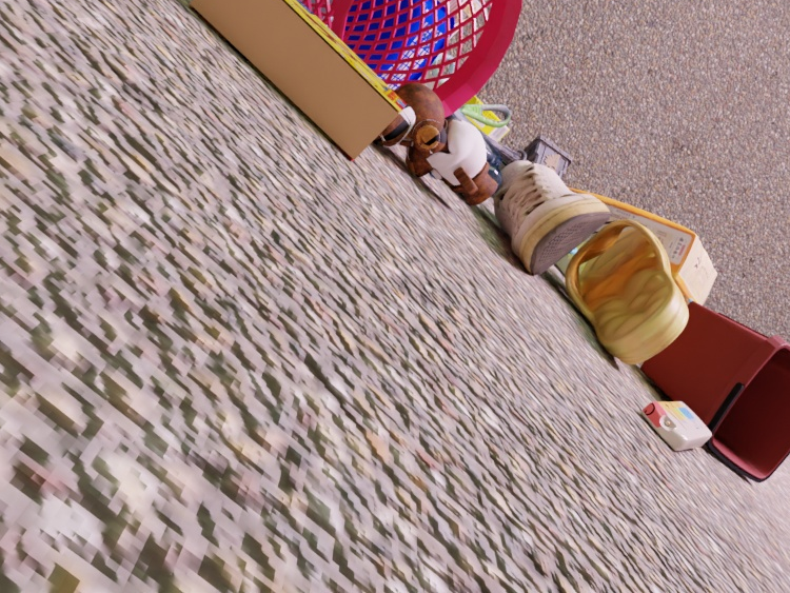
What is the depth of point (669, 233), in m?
1.21
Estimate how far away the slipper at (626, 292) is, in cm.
90.5
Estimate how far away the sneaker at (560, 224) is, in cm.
89.6
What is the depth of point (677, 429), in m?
0.73
